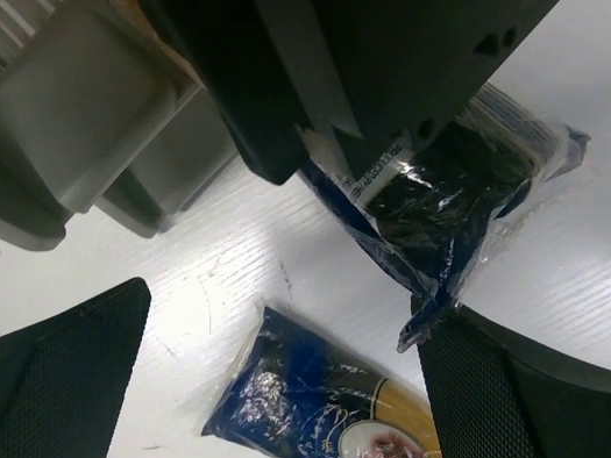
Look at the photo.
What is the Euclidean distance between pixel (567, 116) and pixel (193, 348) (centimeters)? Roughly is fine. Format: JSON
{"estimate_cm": 27}
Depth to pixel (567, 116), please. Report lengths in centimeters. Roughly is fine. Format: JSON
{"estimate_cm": 27}
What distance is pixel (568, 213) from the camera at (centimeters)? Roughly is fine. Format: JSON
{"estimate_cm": 28}
